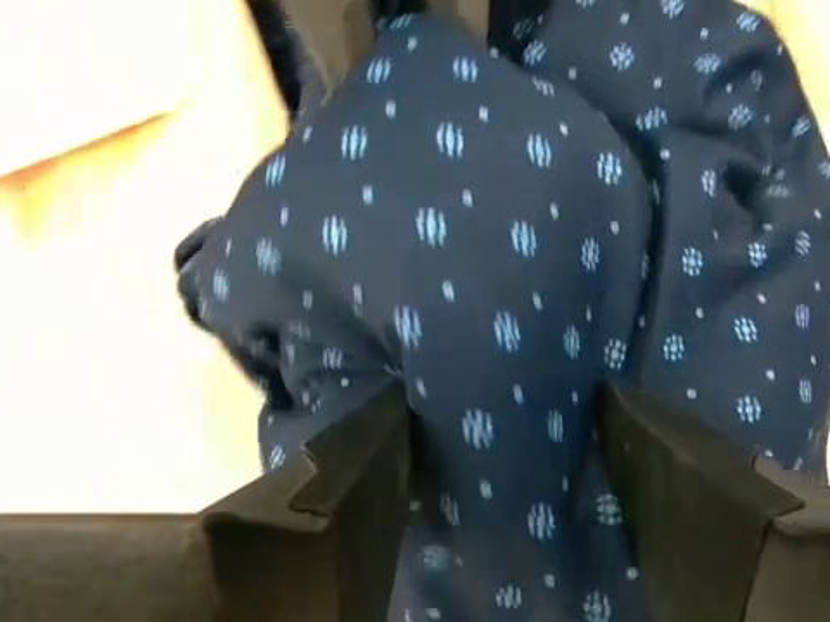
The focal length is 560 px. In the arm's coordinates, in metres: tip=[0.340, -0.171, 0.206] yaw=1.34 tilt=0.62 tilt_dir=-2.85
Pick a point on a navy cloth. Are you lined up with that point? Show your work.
Navy cloth: at (502, 467)
Going straight down, the gripper lands at: (508, 414)
Gap right in the picture ≈ 0.001 m
Gap up in the picture ≈ -0.010 m
Picture right, in the arm's axes = (cos(yaw), sin(yaw)) = (cos(1.34), sin(1.34)) = (0.229, 0.973)
Picture up, in the arm's axes = (-sin(yaw), cos(yaw)) = (-0.973, 0.229)
Move = gap right × picture right + gap up × picture up = 0.001 × (0.229, 0.973) + (-0.010) × (-0.973, 0.229) = (0.010, -0.001) m
Target = tip + move = (0.340, -0.171) + (0.010, -0.001) = (0.350, -0.172) m
Distance to move = √(0.010² + (-0.001)²) = 0.010 m
Lined up (within 0.02 m)? 0.010 < 0.02, so yes
